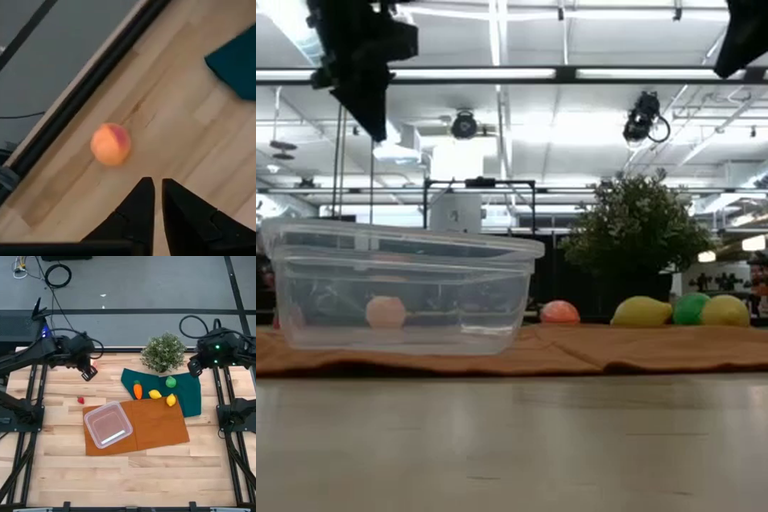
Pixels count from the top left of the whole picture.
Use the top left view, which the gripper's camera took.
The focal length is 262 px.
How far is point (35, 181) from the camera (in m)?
0.38
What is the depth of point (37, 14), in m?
1.45
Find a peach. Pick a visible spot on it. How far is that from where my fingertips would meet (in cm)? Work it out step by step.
Where the fingertips would meet: pixel (158, 193), depth ≈ 11.0 cm
Peach: pixel (110, 145), depth ≈ 31.7 cm
Forward = object depth - fingertip depth = 31.7 - 11.0 = 20.7 cm
Right of the fingertips ≈ -3.9 cm
Down from the fingertips ≈ -2.2 cm
Distance = sqrt(forward^2 + right^2 + down^2) = sqrt(20.7^2 + (-3.9)^2 + (-2.2)^2) = 21.2 cm
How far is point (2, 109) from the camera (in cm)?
140.5
